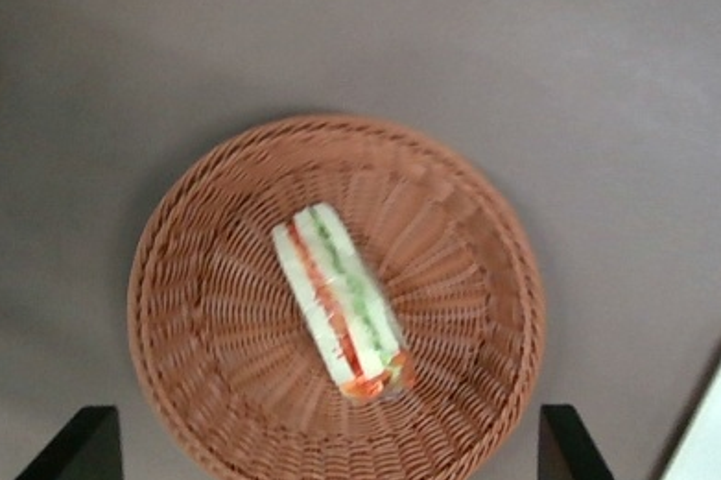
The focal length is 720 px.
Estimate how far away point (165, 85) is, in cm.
53.4
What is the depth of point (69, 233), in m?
0.55
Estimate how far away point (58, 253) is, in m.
0.56
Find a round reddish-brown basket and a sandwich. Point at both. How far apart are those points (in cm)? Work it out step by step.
Round reddish-brown basket: pixel (209, 333), depth ≈ 54.6 cm
Sandwich: pixel (342, 305), depth ≈ 45.7 cm
Gap in the image plane ≈ 11.7 cm
Depth gap = 54.6 − 45.7 = 8.9 cm
Distance = √(gap in the image plane² + depth gap²) = √(11.7² + 8.9²) = 14.7 cm
